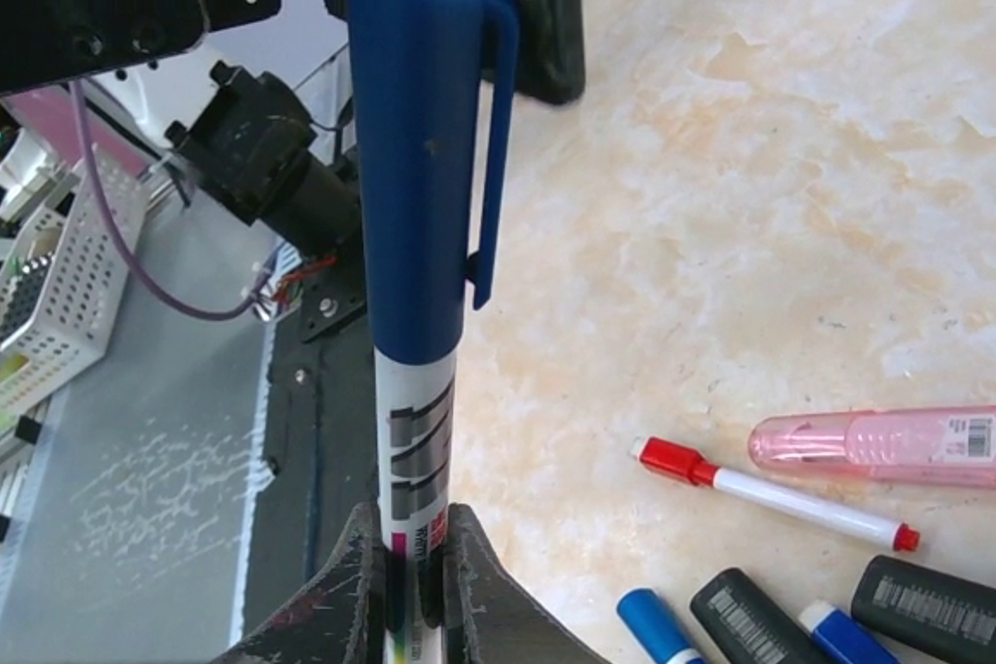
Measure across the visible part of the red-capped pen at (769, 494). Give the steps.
Actual span ≈ 10.7 cm
Edge pixels: (635, 447), (916, 546)
Span in pixels = sqrt((916 - 635)^2 + (546 - 447)^2) = 298 px
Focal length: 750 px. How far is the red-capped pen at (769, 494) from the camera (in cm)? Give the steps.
Distance = focal length * actual span / span in pixels = 750 * 10.7 / 298 = 26.9 cm
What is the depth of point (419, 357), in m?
0.088
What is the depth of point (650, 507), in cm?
31.4
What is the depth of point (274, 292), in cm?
60.8
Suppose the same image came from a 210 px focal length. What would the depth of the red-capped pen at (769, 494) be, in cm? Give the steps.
Distance = focal length * actual span / span in pixels = 210 * 10.7 / 298 = 7.5 cm
